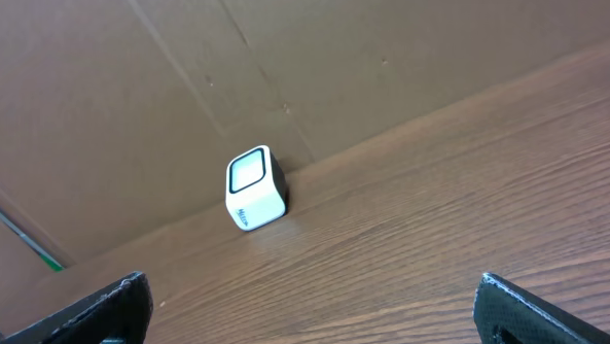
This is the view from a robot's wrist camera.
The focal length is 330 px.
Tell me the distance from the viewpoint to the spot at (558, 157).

34.9 cm

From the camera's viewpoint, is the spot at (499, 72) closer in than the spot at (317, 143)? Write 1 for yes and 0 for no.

1

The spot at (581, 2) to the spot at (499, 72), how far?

13.8 cm

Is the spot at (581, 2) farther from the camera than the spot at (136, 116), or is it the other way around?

the spot at (136, 116)

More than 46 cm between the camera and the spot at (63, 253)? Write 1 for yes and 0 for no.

1

